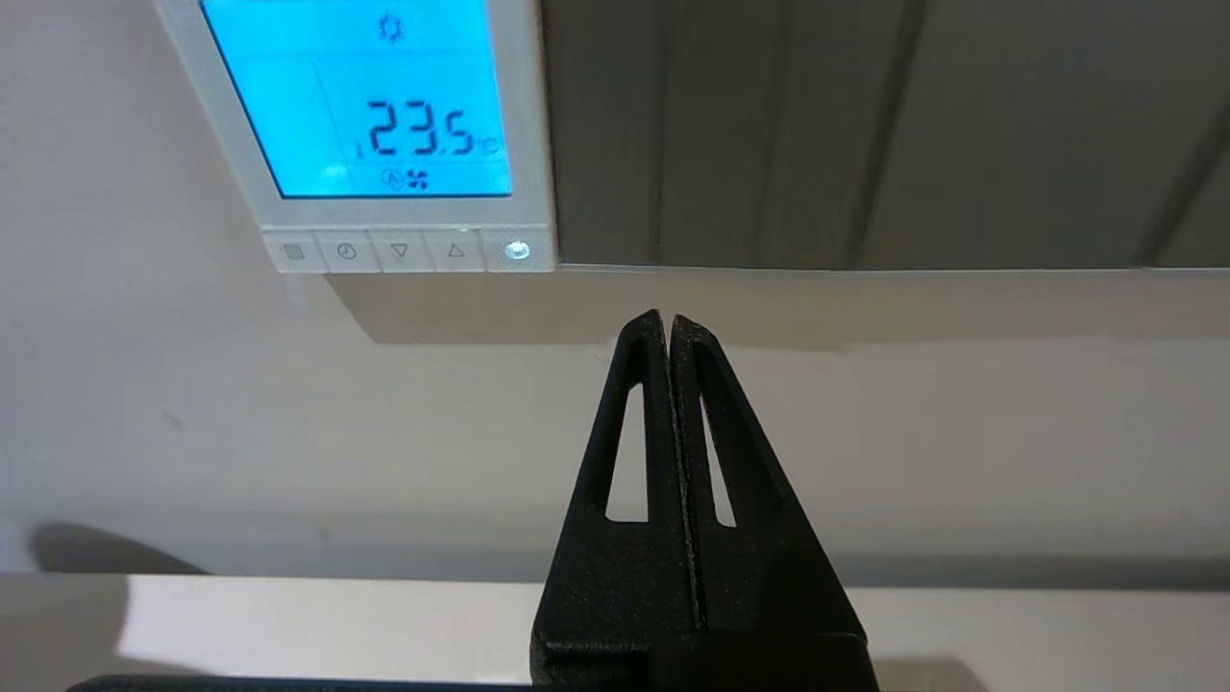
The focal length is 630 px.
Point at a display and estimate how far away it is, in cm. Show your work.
Position in the image: (360, 73)
Edge pixels: (240, 98), (499, 98)
Apparent size = 499 − 240 = 259 px
Physical size ≈ 6.5 cm
Depth = focal length × physical size / apparent size = 630 × 6.5 / 259 = 15.8 cm
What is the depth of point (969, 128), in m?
0.157
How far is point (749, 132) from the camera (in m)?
0.160
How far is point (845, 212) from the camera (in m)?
0.173
